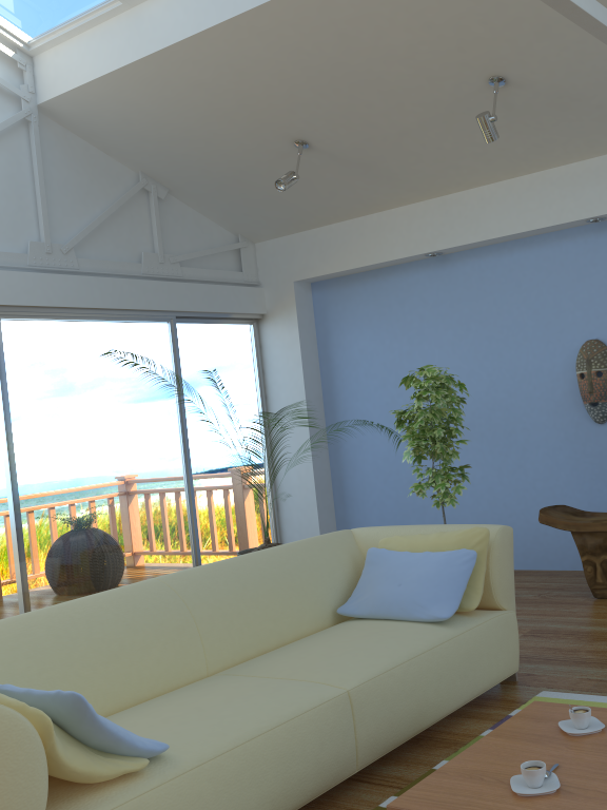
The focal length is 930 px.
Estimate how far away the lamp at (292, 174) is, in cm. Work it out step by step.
Opposite edges: (305, 141), (280, 192)
Physical size ≈ 35.1 cm
Size in pixels = √((305 − 280)² + (192 − 141)²) = 57 px
Depth = focal length × physical size ÷ size in pixels = 930 × 35.1 ÷ 57 = 572.7 cm
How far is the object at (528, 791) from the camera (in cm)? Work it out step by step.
Opposite edges: (509, 786), (560, 784)
Physical size ≈ 12.3 cm
Size in pixels = √((560 − 509)² + (786 − 784)²) = 51 px
Depth = focal length × physical size ÷ size in pixels = 930 × 12.3 ÷ 51 = 224.3 cm
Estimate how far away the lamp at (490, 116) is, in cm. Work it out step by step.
Opposite edges: (495, 76), (487, 144)
Physical size ≈ 36.5 cm
Size in pixels = √((495 − 487)² + (144 − 76)²) = 68 px
Depth = focal length × physical size ÷ size in pixels = 930 × 36.5 ÷ 68 = 499.2 cm
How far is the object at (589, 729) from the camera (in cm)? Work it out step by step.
Opposite edges: (560, 729), (603, 723)
Physical size ≈ 12.4 cm
Size in pixels = √((603 − 560)² + (729 − 723)²) = 43 px
Depth = focal length × physical size ÷ size in pixels = 930 × 12.4 ÷ 43 = 268.2 cm
